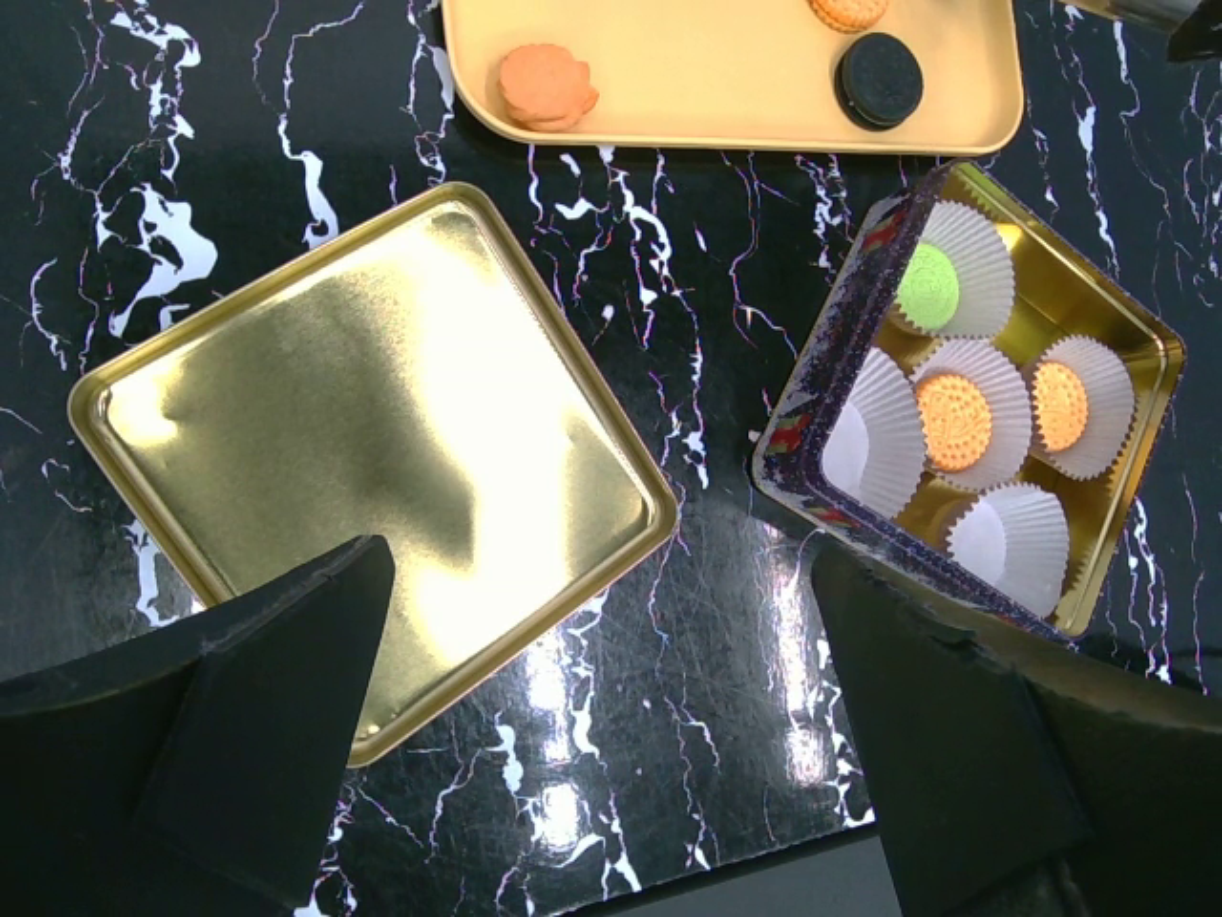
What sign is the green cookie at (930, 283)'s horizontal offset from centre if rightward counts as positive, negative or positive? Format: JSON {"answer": "positive"}
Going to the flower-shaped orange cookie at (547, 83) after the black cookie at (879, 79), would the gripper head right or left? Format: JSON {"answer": "left"}
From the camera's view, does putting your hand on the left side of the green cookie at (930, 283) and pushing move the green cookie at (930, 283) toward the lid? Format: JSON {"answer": "no"}
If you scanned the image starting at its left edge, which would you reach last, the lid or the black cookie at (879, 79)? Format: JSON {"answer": "the black cookie"}
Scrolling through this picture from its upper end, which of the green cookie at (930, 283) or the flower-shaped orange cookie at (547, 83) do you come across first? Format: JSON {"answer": "the flower-shaped orange cookie"}
